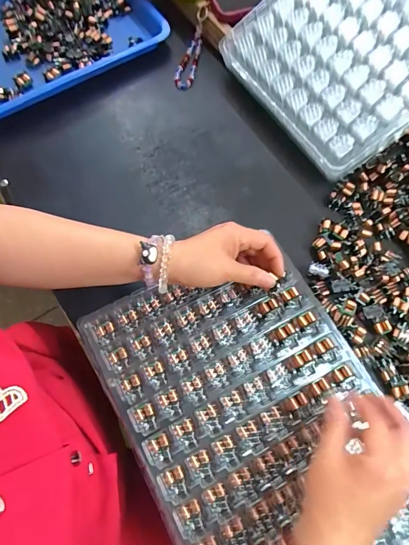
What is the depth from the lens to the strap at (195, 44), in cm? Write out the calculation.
Opposite edges: (202, 5), (182, 90)
Real size across the line of sight ≈ 13.1 cm
Size in the image = √((202 − 182)² + (90 − 5)²) = 87 px
Focal length ≈ 350 px
Depth = focal length × real size ÷ size in the image = 350 × 13.1 ÷ 87 = 52.7 cm
